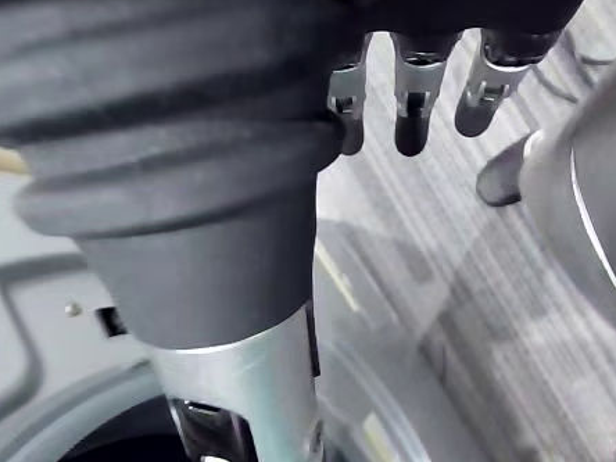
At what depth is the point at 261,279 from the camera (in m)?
0.059

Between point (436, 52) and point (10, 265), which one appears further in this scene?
point (10, 265)

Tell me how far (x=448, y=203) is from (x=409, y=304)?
0.160 m

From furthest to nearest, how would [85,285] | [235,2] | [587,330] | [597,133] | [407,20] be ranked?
[587,330] → [85,285] → [597,133] → [407,20] → [235,2]

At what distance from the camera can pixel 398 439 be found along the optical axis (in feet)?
1.209

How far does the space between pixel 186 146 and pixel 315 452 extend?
5.8 cm

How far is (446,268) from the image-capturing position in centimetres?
59.2

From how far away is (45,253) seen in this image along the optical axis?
0.212 m

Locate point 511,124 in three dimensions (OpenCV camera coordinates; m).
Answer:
(0.276, -0.145, 0.555)

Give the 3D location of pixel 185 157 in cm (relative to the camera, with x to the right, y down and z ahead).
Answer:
(-1.4, -0.9, 5.1)

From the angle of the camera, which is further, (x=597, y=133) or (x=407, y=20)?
(x=597, y=133)

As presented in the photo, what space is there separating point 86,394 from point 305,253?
6.90 inches

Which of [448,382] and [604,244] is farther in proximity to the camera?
[448,382]

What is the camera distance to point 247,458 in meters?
0.068

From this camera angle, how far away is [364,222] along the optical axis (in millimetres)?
643

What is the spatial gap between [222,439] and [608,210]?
0.415 feet

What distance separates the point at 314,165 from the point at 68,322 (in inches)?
7.44

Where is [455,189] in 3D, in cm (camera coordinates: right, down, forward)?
(21.1, -6.0, 58.6)

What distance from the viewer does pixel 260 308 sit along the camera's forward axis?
61mm

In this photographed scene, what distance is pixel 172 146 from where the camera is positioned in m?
0.051

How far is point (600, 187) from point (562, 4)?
0.187 feet

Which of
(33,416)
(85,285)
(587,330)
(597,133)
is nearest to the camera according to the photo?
(597,133)

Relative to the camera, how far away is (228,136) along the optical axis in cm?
5.2
